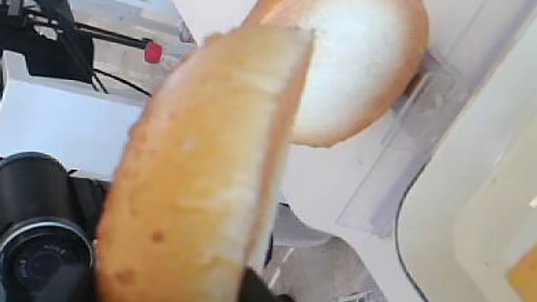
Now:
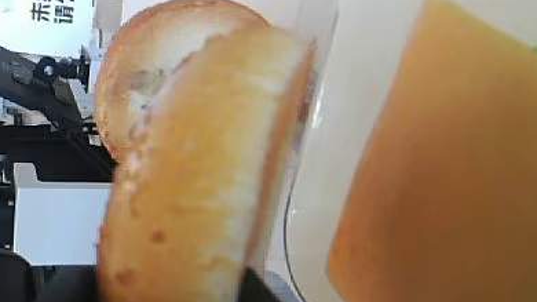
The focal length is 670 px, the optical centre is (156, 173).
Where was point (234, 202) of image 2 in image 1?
moved
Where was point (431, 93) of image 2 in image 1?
out of view
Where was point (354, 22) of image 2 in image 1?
out of view
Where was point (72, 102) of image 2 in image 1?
out of view
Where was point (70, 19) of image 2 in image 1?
out of view
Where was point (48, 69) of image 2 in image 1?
out of view
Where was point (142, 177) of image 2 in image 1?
moved
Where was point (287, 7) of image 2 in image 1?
out of view
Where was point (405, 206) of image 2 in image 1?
out of view
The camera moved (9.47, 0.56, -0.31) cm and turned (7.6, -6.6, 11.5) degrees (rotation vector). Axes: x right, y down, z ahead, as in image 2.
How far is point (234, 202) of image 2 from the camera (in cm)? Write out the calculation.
Same point in image 1: it moved, so can't triangulate
Estimated depth ≈ 9.8 cm
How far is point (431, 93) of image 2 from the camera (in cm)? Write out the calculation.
Same point in image 1: out of view, so can't triangulate
Estimated depth ≈ 16.0 cm
